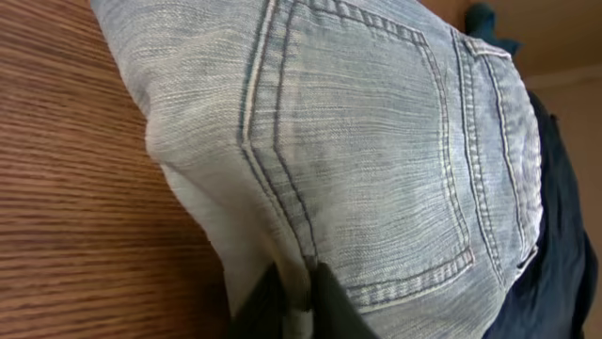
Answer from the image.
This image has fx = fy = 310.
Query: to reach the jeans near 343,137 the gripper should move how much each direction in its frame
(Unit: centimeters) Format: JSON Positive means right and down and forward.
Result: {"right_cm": 1.7, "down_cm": -3.1, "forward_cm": 4.2}
